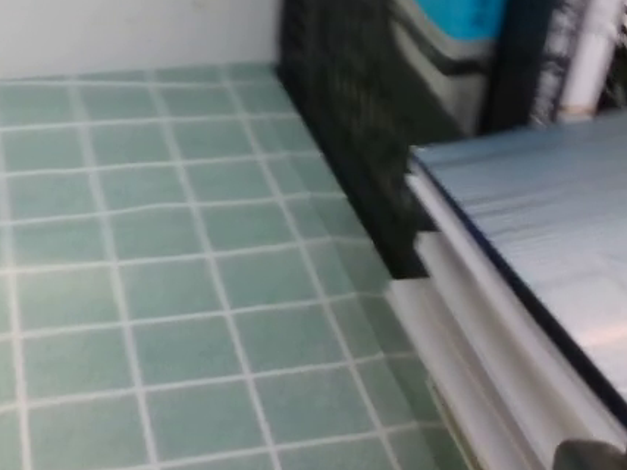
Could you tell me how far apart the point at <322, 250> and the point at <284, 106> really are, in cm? 12.8 cm
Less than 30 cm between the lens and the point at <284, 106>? No
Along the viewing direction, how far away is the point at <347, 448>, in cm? 36.0 cm
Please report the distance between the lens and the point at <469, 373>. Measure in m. 0.330 m
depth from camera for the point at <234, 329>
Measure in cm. 39.8 cm
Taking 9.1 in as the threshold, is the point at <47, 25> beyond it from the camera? Yes
